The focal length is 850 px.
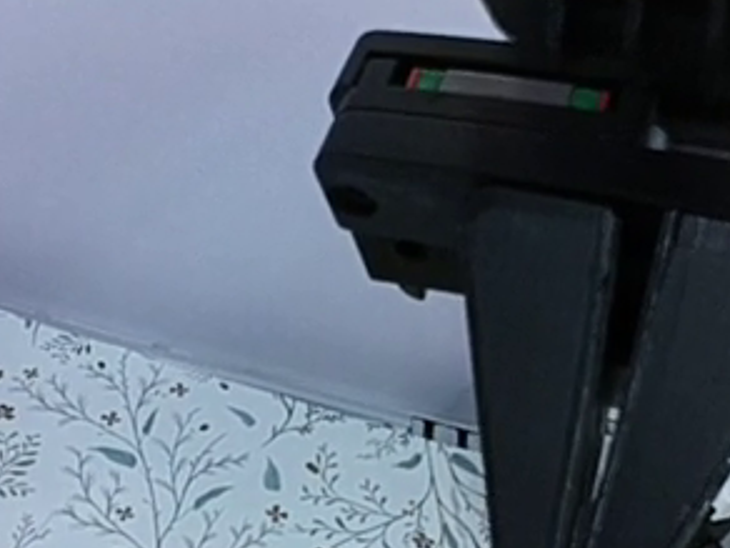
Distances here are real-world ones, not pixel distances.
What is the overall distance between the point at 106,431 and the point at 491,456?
1.723 ft

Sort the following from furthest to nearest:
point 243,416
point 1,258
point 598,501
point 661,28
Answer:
point 1,258 > point 243,416 > point 598,501 > point 661,28

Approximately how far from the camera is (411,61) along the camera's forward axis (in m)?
0.12

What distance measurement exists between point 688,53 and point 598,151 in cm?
3.6

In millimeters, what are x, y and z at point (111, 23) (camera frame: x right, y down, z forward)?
(-183, -182, 582)

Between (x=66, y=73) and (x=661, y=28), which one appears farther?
(x=66, y=73)

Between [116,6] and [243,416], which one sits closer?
[116,6]

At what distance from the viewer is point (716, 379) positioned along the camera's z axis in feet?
0.30

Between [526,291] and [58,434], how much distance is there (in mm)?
529

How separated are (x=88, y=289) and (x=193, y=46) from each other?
0.23 meters

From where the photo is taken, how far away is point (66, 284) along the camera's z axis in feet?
2.30

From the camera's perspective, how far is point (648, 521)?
0.09 metres

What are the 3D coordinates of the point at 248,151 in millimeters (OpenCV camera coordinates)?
(-86, -91, 624)

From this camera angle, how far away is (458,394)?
0.72 meters

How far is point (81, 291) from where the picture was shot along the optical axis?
70.2 cm

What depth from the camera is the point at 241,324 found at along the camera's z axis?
27.70 inches

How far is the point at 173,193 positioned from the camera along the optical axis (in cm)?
64.8

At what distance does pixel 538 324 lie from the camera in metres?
0.10

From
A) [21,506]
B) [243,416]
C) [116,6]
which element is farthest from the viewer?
[243,416]

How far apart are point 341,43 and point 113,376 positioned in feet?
0.97

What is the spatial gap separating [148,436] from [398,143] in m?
0.51

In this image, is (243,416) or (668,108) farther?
(243,416)

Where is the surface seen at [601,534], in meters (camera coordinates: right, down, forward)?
(0.027, 0.030, 0.093)
